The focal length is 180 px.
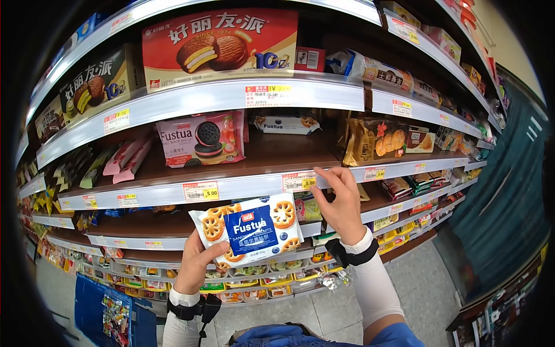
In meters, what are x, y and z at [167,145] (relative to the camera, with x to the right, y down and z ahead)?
(-0.238, -0.068, 0.297)

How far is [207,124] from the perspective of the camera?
30.1 centimetres

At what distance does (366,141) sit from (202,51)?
34.8cm

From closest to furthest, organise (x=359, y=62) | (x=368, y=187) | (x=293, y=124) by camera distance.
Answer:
(x=359, y=62), (x=293, y=124), (x=368, y=187)

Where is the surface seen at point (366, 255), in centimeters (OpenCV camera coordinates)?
(14.7, 13.8, 27.6)

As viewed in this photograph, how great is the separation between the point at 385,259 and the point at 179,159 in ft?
5.995

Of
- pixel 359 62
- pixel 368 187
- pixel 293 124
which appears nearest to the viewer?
pixel 359 62

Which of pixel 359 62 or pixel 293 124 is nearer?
pixel 359 62

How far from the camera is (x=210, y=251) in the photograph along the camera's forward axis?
0.230 metres

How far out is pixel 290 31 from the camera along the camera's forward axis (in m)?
0.194

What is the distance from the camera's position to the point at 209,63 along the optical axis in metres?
0.202

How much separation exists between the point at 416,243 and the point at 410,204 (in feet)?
4.684

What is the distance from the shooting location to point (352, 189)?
29.4 centimetres

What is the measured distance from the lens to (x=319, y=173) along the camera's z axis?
32.4cm

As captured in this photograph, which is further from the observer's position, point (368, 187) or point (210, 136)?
point (368, 187)

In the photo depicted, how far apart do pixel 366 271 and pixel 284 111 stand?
0.427 m

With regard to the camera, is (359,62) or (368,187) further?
(368,187)

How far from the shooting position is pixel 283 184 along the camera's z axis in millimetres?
343

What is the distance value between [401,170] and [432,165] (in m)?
0.193

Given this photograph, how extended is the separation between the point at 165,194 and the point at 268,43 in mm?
323

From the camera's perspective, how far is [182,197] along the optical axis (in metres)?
0.300

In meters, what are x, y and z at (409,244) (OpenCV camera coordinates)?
(1.296, 0.676, 1.427)

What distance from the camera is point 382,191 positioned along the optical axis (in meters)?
0.588
